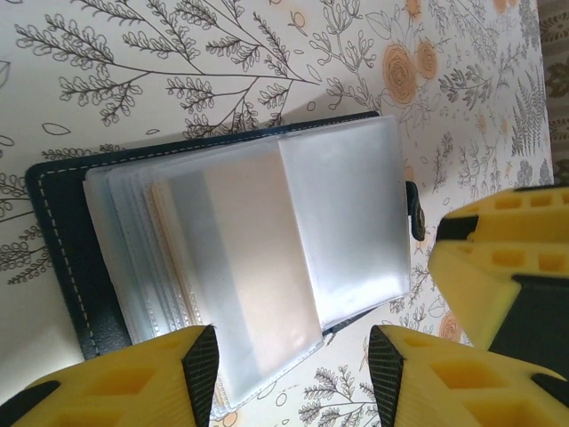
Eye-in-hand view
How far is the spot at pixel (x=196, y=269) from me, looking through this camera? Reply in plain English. The camera sees the spot at pixel (x=196, y=269) at a depth of 119 millimetres.
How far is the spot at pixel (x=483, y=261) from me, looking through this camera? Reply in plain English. The camera sees the spot at pixel (x=483, y=261) at a depth of 122 millimetres.
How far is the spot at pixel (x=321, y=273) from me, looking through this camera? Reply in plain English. The camera sees the spot at pixel (x=321, y=273) at a depth of 159 millimetres.
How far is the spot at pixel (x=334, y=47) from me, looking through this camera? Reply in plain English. The camera sees the spot at pixel (x=334, y=47) at a depth of 185 millimetres.
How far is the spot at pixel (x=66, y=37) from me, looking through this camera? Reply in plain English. The camera sees the spot at pixel (x=66, y=37) at a depth of 106 millimetres.
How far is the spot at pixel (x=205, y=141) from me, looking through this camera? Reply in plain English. The camera sees the spot at pixel (x=205, y=141) at a depth of 133 millimetres.
